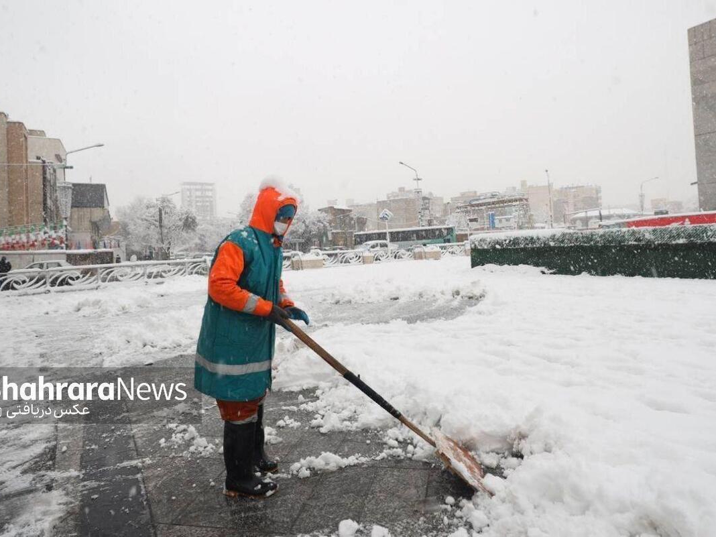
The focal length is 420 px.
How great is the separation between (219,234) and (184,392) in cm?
6899

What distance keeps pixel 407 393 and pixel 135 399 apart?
284 cm

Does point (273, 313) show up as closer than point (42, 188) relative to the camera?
Yes

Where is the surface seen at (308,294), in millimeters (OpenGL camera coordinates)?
(-1425, -760, -12186)

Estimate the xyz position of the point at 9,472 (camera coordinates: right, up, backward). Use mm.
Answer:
(-2329, -1364, -2869)

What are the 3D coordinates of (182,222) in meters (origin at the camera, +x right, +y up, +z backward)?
(-23.04, 6.10, -55.69)

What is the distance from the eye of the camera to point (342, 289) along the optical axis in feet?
35.2

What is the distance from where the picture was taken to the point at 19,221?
102 feet

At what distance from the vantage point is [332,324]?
7515 millimetres

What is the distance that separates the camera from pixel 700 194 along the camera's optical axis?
22.1 m

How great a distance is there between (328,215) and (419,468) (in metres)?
61.7

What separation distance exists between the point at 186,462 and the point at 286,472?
0.76 meters

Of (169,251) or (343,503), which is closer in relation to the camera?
(343,503)

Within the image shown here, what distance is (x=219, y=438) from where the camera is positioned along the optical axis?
3.24 metres

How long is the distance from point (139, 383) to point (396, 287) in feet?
22.3

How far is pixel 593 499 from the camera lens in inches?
75.7

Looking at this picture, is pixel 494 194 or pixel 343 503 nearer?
pixel 343 503

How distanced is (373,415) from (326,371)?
107 cm

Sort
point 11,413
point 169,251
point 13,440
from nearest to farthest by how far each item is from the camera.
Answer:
point 13,440 < point 11,413 < point 169,251

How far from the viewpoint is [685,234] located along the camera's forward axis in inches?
358

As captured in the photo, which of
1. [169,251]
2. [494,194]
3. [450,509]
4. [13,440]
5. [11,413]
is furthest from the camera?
[494,194]

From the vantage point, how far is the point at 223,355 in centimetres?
233

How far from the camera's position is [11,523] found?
89.9 inches
